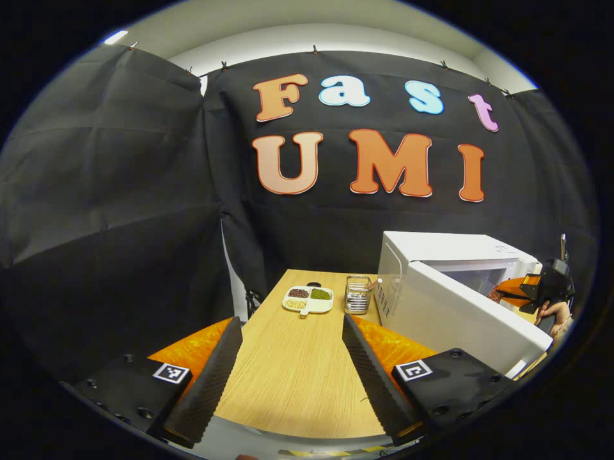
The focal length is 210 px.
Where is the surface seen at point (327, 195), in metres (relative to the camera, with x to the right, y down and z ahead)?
(0.089, -0.169, 0.878)

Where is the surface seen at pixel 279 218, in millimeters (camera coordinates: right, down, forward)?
(-129, -64, 967)

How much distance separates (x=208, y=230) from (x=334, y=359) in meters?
0.846

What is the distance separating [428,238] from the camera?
1.684 ft

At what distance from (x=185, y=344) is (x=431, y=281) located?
35.7 centimetres

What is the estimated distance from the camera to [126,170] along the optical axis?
1.554ft

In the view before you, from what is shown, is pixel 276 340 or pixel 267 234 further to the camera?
pixel 267 234

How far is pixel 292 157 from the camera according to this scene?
874 millimetres

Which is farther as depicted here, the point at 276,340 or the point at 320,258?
the point at 320,258

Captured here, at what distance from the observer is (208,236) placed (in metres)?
0.921

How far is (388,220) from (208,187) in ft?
2.955

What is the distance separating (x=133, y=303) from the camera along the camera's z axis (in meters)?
0.463

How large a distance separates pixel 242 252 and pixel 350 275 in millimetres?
609

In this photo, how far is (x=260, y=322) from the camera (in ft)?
1.698

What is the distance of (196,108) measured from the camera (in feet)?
2.735

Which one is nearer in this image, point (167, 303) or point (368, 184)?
point (167, 303)

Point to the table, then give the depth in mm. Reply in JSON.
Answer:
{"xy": [294, 370], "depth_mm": 342}

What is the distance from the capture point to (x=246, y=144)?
0.924 m
